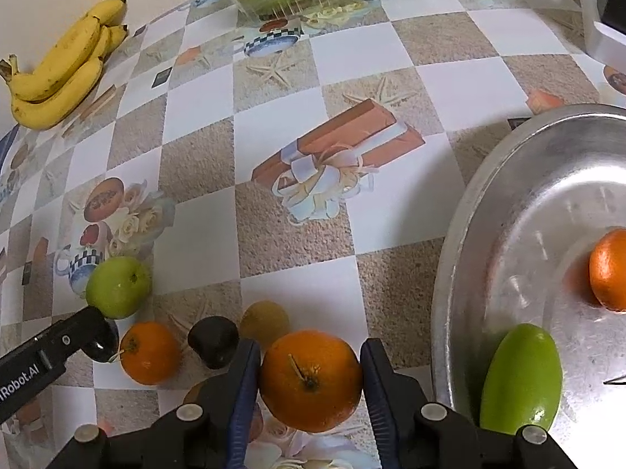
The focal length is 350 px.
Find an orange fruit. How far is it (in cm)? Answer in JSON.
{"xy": [309, 374], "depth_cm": 10.2}
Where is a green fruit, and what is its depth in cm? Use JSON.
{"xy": [521, 389], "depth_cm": 10.7}
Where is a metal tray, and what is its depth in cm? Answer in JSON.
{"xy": [581, 171], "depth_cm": 14.0}
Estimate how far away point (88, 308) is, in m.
0.177
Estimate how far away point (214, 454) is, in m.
0.067
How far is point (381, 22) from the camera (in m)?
0.217
